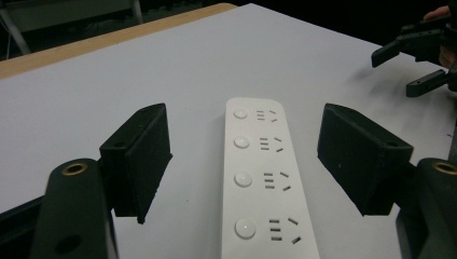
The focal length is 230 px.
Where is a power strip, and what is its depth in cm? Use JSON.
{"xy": [267, 227], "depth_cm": 17.3}
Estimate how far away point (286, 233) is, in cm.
17.0
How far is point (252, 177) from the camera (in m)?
0.204
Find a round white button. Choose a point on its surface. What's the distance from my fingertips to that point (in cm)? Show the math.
Where the fingertips would meet: at (238, 119), depth ~ 10.8 cm
Round white button: at (245, 226), depth ~ 17.0 cm
Forward = object depth - fingertip depth = 17.0 - 10.8 = 6.2 cm
Right of the fingertips ~ 0.7 cm
Down from the fingertips ~ 7.5 cm
Distance = sqrt(forward**2 + right**2 + down**2) = sqrt(6.2**2 + 0.7**2 + 7.5**2) = 9.8 cm
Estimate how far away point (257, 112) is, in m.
0.268
